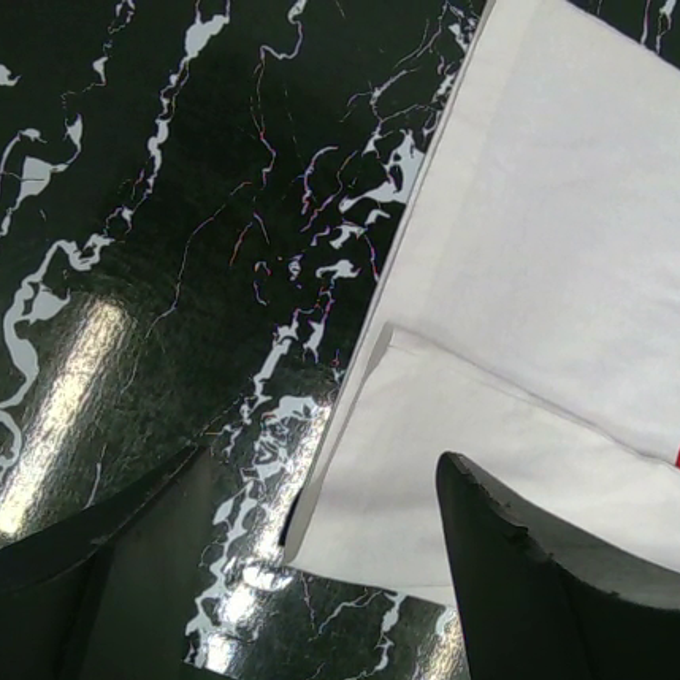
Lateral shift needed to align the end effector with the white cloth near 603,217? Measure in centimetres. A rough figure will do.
right 16 cm
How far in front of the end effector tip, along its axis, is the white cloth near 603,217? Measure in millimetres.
229 mm
